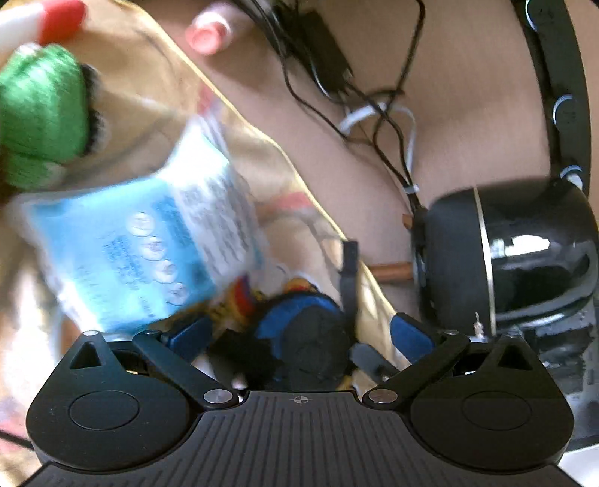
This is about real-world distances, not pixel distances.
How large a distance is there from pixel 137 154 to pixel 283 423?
0.16 meters

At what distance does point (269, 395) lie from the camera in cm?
6.1

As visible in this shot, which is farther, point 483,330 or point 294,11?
point 483,330

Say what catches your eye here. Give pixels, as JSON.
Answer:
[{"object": "green knitted toy", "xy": [40, 112]}]

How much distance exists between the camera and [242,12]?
0.20 metres

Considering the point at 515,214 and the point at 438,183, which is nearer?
the point at 515,214

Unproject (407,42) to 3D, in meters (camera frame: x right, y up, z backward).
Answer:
(0.136, 0.259, -0.268)

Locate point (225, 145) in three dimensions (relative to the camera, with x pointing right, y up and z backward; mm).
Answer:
(-54, 73, -190)

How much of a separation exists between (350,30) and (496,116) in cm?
23.6

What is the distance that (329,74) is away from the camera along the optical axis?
285mm

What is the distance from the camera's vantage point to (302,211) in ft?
0.81

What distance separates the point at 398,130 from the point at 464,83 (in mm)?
143

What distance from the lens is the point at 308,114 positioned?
287 mm

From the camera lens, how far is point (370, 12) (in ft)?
0.82

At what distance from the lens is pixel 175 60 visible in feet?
0.53

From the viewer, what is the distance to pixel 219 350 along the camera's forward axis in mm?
155

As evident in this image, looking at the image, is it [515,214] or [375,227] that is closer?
[515,214]

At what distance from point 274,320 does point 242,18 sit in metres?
0.28
